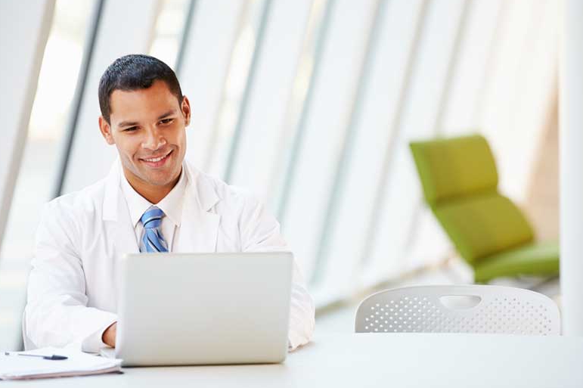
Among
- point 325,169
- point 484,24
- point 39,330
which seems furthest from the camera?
point 484,24

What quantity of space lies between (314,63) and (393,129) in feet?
4.32

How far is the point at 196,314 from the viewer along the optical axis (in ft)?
9.53

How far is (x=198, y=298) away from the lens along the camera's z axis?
2896 millimetres

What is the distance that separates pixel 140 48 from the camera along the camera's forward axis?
217 inches

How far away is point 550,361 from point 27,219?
3.22 m

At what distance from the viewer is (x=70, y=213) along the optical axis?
3.70m

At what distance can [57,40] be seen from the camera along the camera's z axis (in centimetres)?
561

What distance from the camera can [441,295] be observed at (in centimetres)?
397

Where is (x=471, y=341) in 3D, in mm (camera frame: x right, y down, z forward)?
(430, 352, 3476)

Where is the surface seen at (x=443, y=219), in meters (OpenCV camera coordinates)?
(0.86, 0.15, 8.25)

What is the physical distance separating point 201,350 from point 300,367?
22 cm

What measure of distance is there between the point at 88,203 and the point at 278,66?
12.6 feet

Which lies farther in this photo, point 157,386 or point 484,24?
point 484,24

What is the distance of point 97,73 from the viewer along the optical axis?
18.6ft

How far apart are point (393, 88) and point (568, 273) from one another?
389 centimetres

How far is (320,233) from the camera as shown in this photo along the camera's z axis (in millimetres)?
10179

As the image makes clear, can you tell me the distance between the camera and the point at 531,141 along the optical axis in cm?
1453

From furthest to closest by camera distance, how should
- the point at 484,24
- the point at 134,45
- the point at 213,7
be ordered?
the point at 484,24
the point at 213,7
the point at 134,45

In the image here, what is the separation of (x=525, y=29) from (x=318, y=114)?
19.0 feet

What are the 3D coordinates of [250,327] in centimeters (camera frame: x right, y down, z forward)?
(-8, 27, 298)

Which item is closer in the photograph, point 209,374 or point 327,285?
point 209,374

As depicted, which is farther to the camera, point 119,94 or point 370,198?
point 370,198
